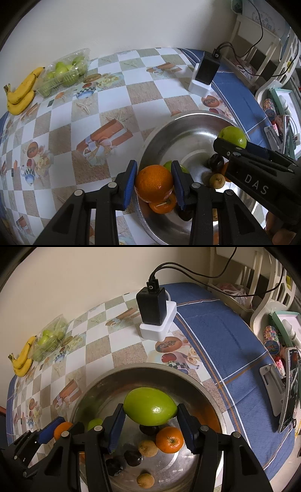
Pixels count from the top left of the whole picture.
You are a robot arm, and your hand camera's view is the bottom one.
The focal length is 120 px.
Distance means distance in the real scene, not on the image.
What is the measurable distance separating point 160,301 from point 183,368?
0.117 meters

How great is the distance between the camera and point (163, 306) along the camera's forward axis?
0.173 meters

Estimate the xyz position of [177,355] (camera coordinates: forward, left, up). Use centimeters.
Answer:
(20.0, -4.9, 3.7)

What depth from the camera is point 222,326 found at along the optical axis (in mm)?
216

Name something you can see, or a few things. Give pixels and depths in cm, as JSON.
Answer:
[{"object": "green mango", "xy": [150, 409], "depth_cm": 9.6}, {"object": "black charger", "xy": [152, 305], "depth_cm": 15.7}, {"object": "mandarin", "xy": [169, 439], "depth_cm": 12.2}]

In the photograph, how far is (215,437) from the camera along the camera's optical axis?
0.061m

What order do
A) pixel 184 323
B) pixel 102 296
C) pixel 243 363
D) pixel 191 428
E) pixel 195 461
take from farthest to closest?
1. pixel 102 296
2. pixel 184 323
3. pixel 243 363
4. pixel 195 461
5. pixel 191 428

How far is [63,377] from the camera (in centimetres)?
22.2

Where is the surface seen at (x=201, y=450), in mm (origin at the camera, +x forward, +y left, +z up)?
(61, -35, -50)

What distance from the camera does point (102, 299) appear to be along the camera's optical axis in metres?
0.315

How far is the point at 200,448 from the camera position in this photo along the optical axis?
0.200 feet

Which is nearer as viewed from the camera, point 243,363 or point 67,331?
point 243,363

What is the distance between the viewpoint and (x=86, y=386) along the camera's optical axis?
20.2 cm

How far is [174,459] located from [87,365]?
0.785ft

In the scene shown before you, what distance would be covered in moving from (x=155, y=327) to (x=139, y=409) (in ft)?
0.514

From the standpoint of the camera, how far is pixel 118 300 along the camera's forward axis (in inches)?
12.03

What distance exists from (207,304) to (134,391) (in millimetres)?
322

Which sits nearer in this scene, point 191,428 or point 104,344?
point 191,428
